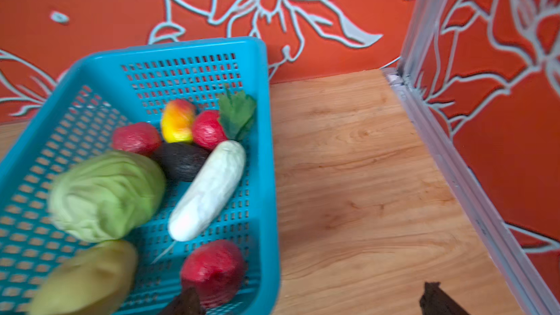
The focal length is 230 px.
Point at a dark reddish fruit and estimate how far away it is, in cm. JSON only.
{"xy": [214, 268], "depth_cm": 21.0}
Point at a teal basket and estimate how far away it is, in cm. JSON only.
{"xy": [117, 89], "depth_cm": 34.7}
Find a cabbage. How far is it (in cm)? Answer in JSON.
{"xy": [105, 197], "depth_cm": 22.1}
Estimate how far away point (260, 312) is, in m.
0.149
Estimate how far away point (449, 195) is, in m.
0.310
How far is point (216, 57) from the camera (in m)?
0.345
